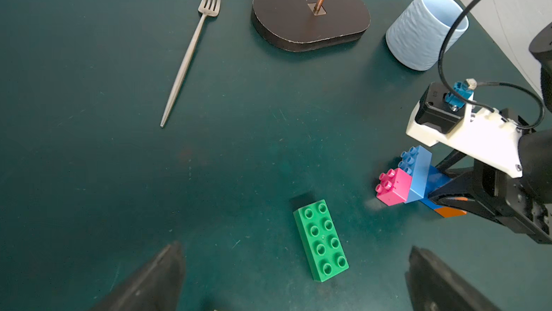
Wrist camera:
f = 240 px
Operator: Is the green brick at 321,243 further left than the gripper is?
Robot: No.
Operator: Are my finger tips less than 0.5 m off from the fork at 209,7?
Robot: Yes.
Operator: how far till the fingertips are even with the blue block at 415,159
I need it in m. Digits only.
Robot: 0.179
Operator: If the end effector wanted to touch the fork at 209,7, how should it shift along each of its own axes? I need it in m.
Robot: left: 0.124, up: 0.081, forward: 0.310
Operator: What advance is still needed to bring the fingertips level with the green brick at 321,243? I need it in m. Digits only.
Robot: 0.095
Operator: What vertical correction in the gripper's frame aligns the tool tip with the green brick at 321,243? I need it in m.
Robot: down: 0.106
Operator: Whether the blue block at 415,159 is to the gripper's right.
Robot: Yes.
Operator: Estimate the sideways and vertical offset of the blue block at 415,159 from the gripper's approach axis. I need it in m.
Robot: right: 0.145, down: 0.072
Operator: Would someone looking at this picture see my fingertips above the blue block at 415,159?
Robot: No.
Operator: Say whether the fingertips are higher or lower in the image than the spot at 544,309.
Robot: Higher.
